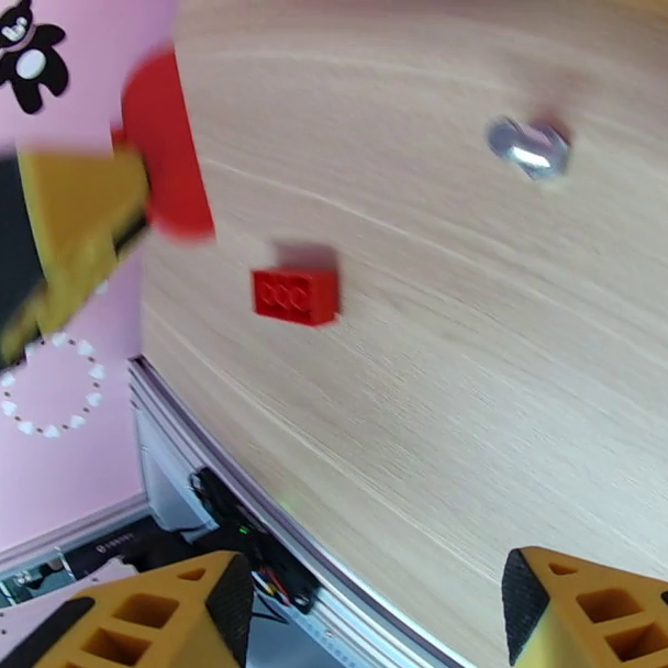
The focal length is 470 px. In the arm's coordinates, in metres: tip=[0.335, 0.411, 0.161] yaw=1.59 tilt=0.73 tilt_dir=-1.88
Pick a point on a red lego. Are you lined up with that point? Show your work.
Red lego: at (293, 296)
Where the gripper would land if lowered straight down: (583, 385)
Error right in the image ≈ -0.174 m
Error up in the image ≈ 0.027 m
Image right, in the arm's axes = (cos(yaw), sin(yaw)) = (cos(1.59), sin(1.59)) = (-0.019, 1.000)
Image up, in the arm's axes = (-sin(yaw), cos(yaw)) = (-1.000, -0.019)
Move = error right × image right + error up × image up = -0.174 × (-0.019, 1.000) + 0.027 × (-1.000, -0.019) = (-0.024, -0.175) m
Goal = tip + move = (0.335, 0.411) + (-0.024, -0.175) = (0.311, 0.236) m
Length of the move = √((-0.024)² + (-0.175)²) = 0.177 m
Lined up (within 0.02 m)? 0.177 ≥ 0.02, so no
